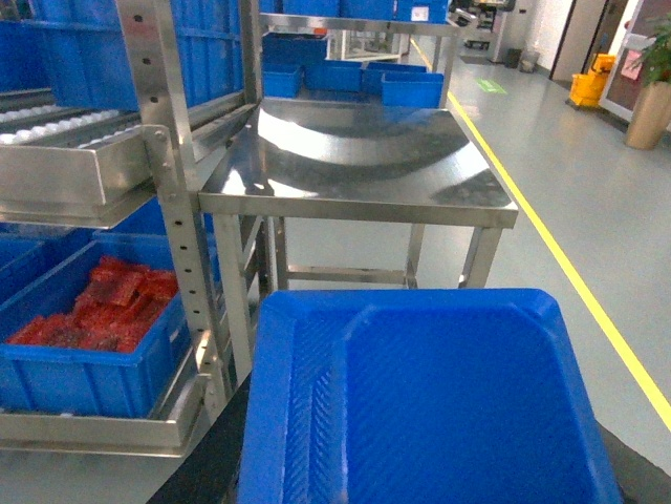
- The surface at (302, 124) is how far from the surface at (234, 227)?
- 42.3 centimeters
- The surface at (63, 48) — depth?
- Maybe 88.9 centimeters.
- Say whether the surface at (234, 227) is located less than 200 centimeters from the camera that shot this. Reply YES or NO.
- YES
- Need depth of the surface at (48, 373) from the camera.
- 77.6 centimeters, roughly.
